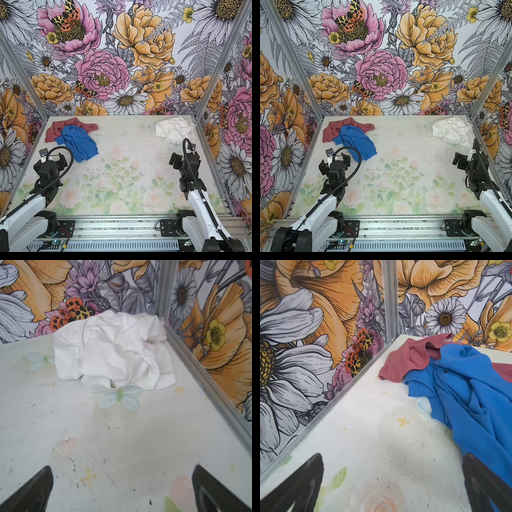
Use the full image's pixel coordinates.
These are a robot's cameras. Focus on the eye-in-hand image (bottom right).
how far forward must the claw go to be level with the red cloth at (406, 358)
Looks like 25.7 cm.
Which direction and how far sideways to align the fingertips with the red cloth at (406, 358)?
3.3 cm right, roughly.
